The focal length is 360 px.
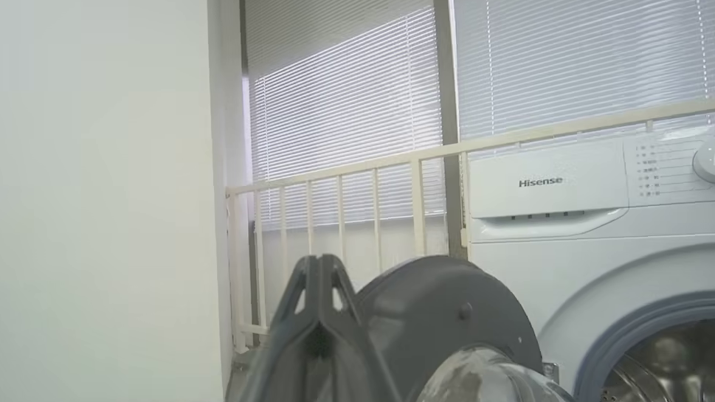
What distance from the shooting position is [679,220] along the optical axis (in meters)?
0.482

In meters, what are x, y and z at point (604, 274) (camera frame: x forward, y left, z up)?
(0.521, -0.345, -0.104)

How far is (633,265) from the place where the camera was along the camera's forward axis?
50.6 cm

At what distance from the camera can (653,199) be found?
1.638 ft

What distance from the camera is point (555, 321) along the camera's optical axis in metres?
0.543

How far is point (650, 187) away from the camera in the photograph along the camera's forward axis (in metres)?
0.503

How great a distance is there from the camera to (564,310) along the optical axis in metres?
0.541

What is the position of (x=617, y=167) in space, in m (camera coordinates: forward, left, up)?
(0.527, -0.357, 0.045)

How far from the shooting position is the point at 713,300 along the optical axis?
46.0cm

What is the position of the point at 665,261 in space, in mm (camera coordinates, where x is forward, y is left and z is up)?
(489, -402, -80)

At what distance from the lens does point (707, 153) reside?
0.479 metres

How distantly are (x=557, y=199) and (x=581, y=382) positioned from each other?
26.9 cm

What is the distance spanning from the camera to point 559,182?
563 mm
